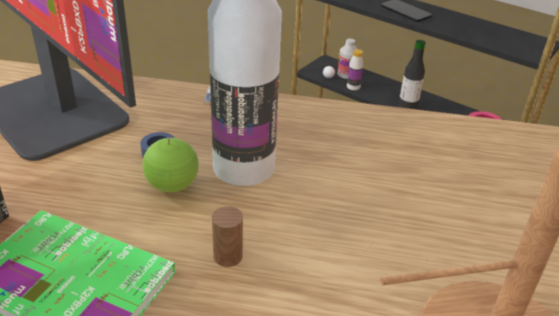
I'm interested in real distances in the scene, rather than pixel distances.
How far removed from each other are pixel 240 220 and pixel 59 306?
0.207 metres

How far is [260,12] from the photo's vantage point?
657 mm

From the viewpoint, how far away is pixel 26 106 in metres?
0.911

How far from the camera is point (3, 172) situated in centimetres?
79.8

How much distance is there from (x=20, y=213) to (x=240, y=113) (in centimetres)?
30.4

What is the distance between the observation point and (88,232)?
2.269 ft

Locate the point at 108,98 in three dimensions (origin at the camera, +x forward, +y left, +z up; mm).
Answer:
(941, 276, 96)

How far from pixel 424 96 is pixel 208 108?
1153mm

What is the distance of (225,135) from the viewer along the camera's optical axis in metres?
0.752

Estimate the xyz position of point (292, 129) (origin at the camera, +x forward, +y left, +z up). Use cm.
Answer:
(90.8, -2.0, 4.5)

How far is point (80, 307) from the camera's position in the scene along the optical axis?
606 millimetres

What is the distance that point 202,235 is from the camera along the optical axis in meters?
0.718

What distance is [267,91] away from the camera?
0.719 metres

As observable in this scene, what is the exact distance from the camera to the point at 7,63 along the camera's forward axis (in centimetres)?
103.9

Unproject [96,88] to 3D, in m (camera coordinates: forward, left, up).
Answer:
(0.963, 0.302, 0.114)
